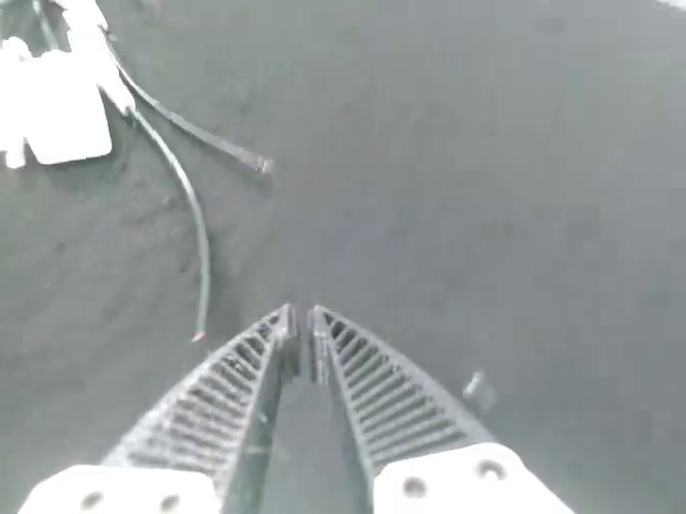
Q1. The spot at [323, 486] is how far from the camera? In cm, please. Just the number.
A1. 16.6

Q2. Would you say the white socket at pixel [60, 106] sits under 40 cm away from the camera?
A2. yes

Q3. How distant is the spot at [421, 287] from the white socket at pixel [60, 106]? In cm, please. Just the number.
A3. 17.0

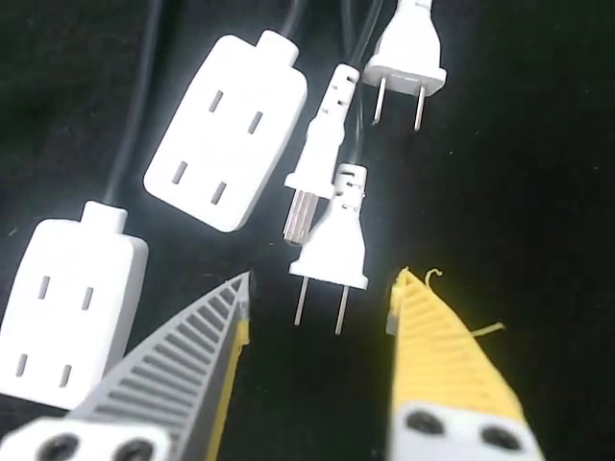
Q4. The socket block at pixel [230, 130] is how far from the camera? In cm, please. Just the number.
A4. 11.9

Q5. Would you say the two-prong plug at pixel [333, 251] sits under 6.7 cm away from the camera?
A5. no

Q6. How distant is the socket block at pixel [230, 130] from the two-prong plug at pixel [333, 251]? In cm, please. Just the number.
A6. 4.5

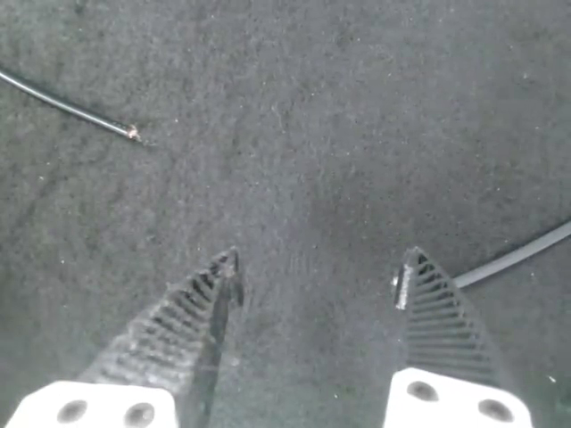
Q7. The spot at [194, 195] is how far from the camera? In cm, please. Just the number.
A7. 16.5

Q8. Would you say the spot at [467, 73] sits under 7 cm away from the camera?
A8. no

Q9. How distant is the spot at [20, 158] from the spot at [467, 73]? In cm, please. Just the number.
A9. 18.3

